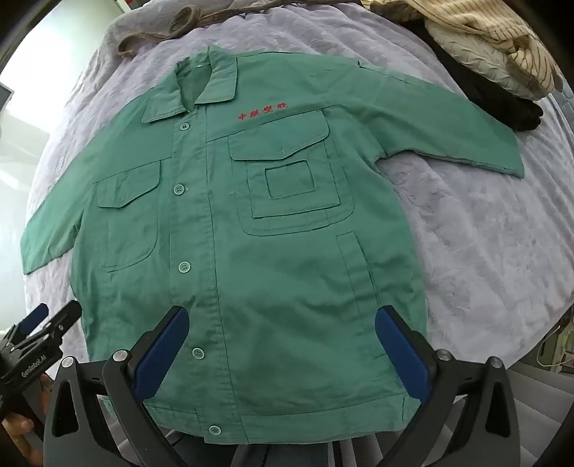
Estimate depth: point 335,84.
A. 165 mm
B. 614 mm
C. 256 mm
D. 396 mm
C
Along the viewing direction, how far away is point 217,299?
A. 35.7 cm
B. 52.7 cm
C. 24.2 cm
C
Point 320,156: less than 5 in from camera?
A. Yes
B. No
B
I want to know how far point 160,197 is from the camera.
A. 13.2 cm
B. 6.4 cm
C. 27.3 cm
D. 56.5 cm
C
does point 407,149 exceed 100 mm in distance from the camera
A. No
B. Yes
B
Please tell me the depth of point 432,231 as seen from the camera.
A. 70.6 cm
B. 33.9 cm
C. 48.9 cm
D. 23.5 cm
D
